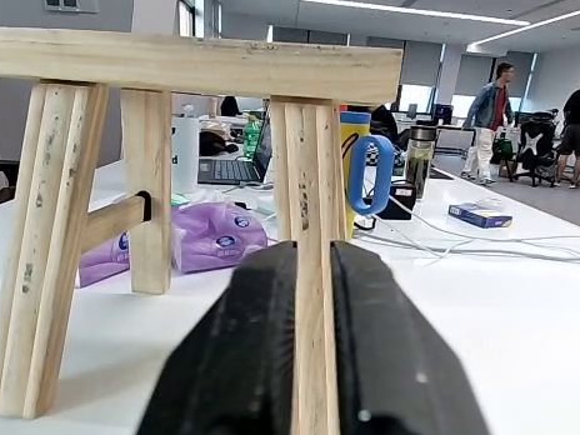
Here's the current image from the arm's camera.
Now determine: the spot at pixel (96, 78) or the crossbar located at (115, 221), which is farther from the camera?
the crossbar located at (115, 221)

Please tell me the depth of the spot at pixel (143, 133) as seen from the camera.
347 millimetres

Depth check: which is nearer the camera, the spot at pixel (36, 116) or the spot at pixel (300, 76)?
the spot at pixel (300, 76)

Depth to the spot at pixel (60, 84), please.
238 millimetres

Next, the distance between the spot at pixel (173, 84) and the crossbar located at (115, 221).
150 millimetres

